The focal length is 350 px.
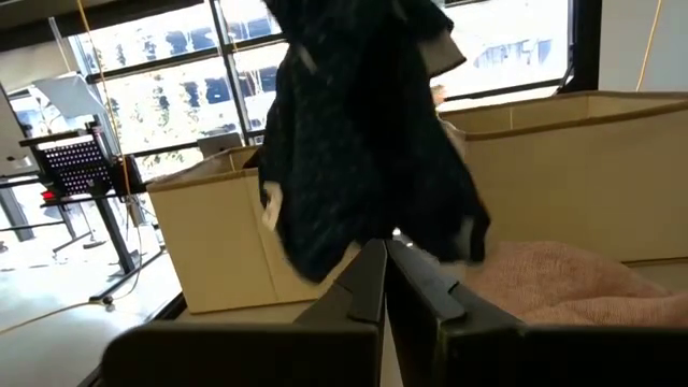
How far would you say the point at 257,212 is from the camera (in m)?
0.478

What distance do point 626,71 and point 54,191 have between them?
146.63 inches

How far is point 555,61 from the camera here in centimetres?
280.9

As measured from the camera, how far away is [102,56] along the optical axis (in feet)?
10.597

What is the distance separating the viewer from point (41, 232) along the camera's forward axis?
10.822ft

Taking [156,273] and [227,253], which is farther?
[156,273]

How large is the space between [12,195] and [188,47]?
2.190 meters

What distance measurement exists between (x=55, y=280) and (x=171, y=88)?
188.5 cm

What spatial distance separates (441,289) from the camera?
0.071 metres

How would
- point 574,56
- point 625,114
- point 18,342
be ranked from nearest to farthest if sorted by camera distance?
point 625,114 < point 574,56 < point 18,342

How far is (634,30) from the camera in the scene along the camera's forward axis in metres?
2.240

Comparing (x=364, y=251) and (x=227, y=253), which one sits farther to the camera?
(x=227, y=253)

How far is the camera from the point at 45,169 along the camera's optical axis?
6.544ft

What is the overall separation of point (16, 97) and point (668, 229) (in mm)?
4402

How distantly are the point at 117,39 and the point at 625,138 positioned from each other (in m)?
3.931

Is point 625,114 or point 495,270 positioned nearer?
point 495,270

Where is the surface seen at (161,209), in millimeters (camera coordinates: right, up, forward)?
(-259, -17, 484)

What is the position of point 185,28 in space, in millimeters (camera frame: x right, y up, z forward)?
(-1436, 1497, 3065)

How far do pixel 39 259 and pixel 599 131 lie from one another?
4279 mm

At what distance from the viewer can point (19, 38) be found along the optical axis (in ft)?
10.086

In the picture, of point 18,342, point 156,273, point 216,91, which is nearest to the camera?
point 18,342

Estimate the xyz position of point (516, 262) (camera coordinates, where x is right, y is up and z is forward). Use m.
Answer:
(0.152, -0.059, 0.310)

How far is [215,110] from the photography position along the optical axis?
3.238 meters
